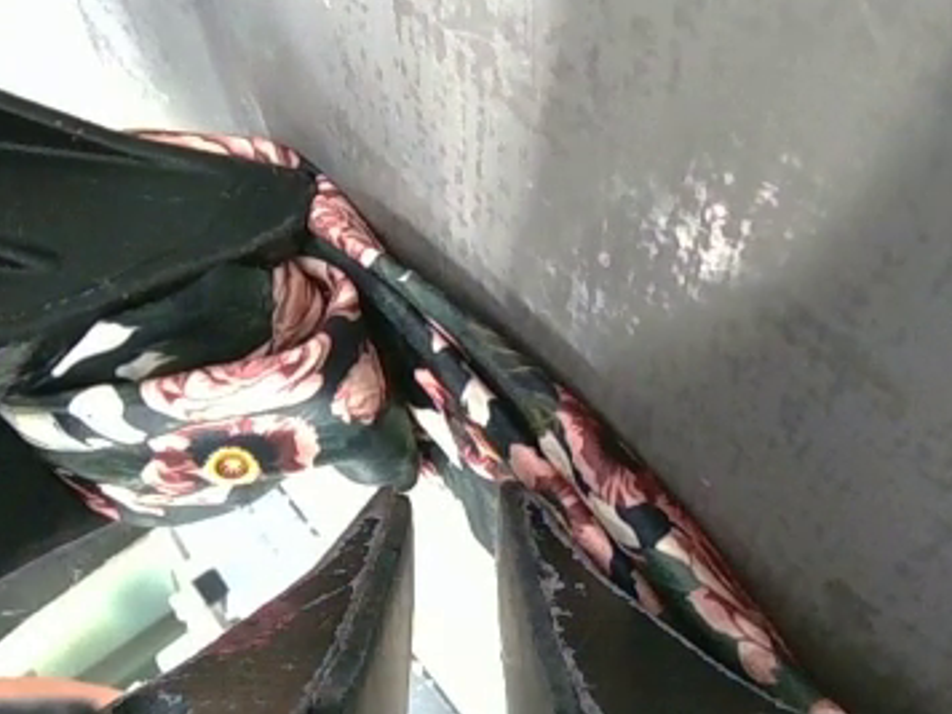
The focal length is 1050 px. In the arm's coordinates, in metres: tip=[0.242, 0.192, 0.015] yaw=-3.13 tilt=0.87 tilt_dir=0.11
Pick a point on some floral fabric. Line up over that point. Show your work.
Floral fabric: at (322, 357)
Going straight down, the gripper lands at: (478, 493)
Error right in the picture ≈ -0.018 m
Error up in the picture ≈ 0.025 m
Picture right, in the arm's axes = (cos(yaw), sin(yaw)) = (cos(-3.13), sin(-3.13)) = (-1.000, -0.012)
Picture up, in the arm's axes = (-sin(yaw), cos(yaw)) = (0.012, -1.000)
Move = error right × picture right + error up × picture up = -0.018 × (-1.000, -0.012) + 0.025 × (0.012, -1.000) = (0.018, -0.025) m
Target = tip + move = (0.242, 0.192) + (0.018, -0.025) = (0.260, 0.167) m
Length of the move = √(0.018² + (-0.025)²) = 0.031 m
Already lined up (within 0.02 m)? 0.031 ≥ 0.02, so no
